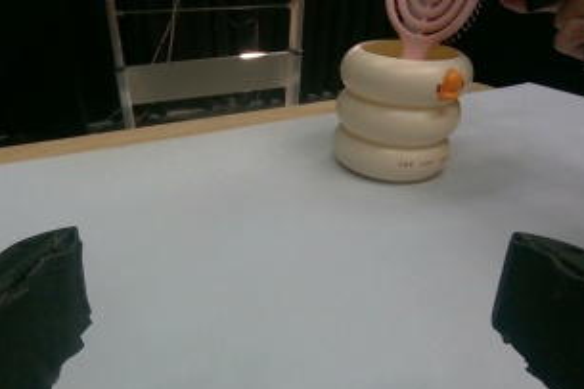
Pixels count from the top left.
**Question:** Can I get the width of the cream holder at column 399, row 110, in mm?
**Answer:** 97 mm wide.

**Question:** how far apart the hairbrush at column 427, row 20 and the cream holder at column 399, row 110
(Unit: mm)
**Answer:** Roughly 67 mm.

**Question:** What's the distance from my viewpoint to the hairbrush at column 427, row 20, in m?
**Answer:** Its depth is about 0.307 m.

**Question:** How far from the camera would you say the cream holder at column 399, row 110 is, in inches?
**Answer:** Estimated at 12.6 in.

